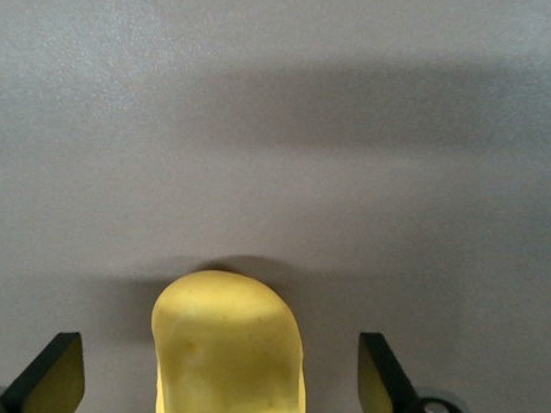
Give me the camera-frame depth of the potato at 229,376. ~6.0 in
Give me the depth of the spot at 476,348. ~7.4 in
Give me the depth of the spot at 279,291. ~7.1 in
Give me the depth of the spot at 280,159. ~6.7 in
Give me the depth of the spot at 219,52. ~6.3 in
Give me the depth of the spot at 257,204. ~6.9 in
